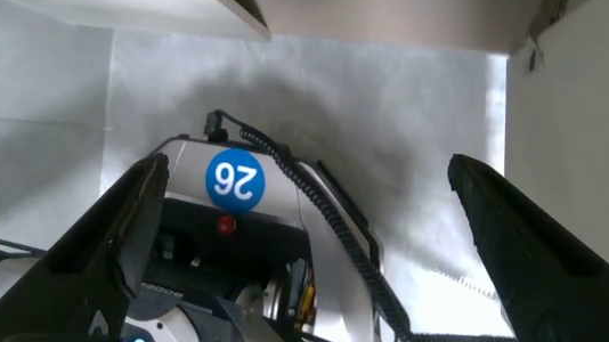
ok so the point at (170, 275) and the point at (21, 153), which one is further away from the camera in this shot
I'd go with the point at (21, 153).

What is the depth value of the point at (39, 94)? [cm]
That's 69.4 centimeters.

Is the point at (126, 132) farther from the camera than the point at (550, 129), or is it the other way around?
The point at (126, 132) is the more distant one.

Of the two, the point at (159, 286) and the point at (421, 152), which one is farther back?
The point at (421, 152), by depth.

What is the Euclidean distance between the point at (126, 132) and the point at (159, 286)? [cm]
It comes to 57.0 centimeters.

